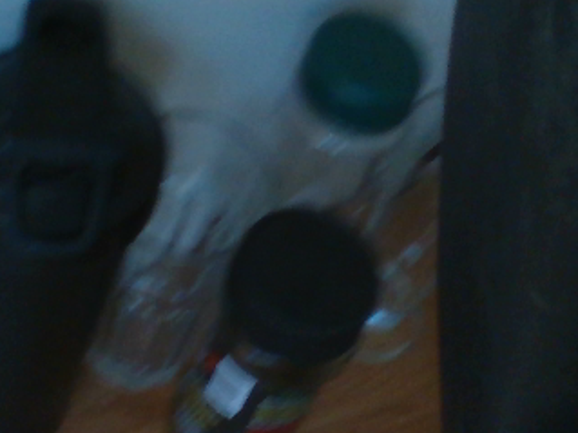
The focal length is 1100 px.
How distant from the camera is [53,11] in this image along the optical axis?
0.414m

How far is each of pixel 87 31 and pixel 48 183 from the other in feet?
0.220

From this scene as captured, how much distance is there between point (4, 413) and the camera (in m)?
0.491

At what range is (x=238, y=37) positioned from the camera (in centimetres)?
51.8

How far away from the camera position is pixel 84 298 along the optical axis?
0.432 m

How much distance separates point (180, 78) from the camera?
51.9 centimetres

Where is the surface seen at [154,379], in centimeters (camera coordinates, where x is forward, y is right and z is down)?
(57.1, -7.0, 8.5)

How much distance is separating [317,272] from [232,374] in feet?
0.213

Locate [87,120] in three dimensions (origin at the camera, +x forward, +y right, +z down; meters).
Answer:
(0.383, -0.071, -0.034)

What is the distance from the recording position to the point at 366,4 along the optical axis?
552mm

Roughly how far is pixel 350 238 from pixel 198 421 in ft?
0.399

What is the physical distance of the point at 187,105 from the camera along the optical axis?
0.538 metres

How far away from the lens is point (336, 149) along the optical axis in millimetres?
518

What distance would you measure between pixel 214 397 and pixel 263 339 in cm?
6.6

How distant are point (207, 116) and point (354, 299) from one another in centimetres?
14.0

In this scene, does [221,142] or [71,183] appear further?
[221,142]

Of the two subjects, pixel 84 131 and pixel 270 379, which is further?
pixel 270 379

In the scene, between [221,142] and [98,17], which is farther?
[221,142]

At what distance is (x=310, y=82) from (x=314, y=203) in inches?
2.82

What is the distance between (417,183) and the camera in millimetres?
580

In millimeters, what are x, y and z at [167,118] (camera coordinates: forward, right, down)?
(531, -59, -48)
